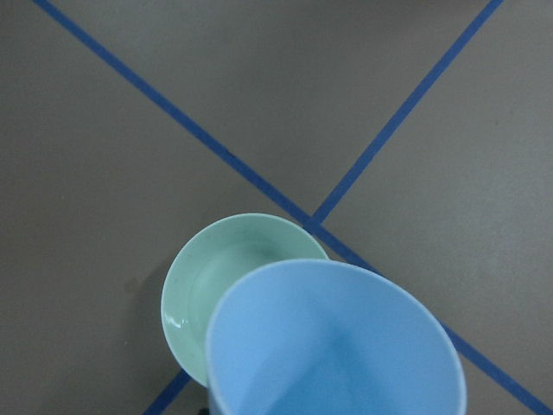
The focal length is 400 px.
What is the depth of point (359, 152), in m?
0.354
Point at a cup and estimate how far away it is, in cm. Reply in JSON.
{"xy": [312, 336], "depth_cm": 16.2}
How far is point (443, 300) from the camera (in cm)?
31.5
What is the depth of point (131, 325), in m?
0.302
